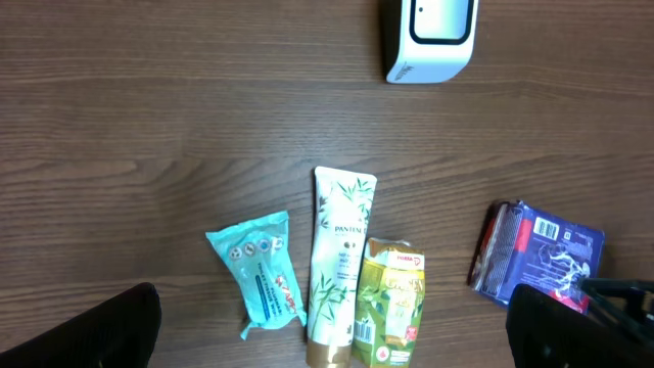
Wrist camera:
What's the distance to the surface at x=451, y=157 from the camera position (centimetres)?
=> 42.6 cm
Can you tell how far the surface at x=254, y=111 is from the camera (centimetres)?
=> 37.7 cm
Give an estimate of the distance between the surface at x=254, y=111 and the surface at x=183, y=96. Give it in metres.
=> 0.078 m
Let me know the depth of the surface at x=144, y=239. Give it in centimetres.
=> 34.8 cm
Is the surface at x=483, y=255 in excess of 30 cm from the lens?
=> yes
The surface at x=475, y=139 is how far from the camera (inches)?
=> 17.1 in
